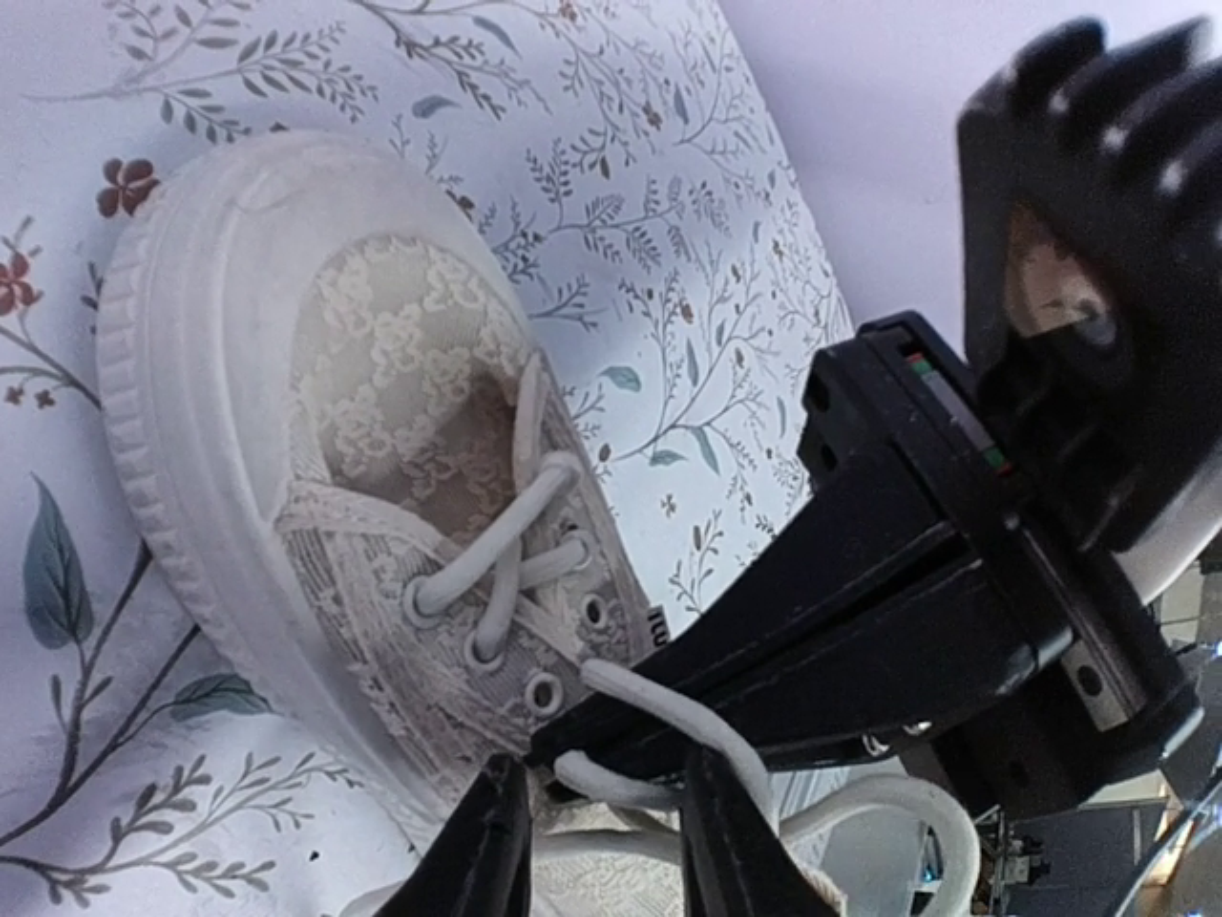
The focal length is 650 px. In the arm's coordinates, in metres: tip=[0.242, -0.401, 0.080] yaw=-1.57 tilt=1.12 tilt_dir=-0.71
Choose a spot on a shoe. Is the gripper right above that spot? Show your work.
Shoe: at (382, 381)
Spot straight below the gripper: (350, 726)
Offset right in the picture ~ -0.021 m (as if seen from straight overhead; perspective puts the point's pixel right of the landing spot)
Offset up in the picture ~ 0.070 m
Picture right, in the arm's axes = (cos(yaw), sin(yaw)) = (cos(-1.57), sin(-1.57)) = (0.001, -1.000)
Picture up, in the arm's axes = (-sin(yaw), cos(yaw)) = (1.000, 0.001)
Move = offset right * picture right + offset up * picture up = -0.021 * (0.001, -1.000) + 0.070 * (1.000, 0.001) = (0.070, 0.021) m
Goal = tip + move = (0.242, -0.401) + (0.070, 0.021) = (0.312, -0.380) m
Distance to move = sqrt(0.070**2 + 0.021**2) = 0.073 m
Lined up (within 0.02 m)? 0.073 >= 0.02, so no
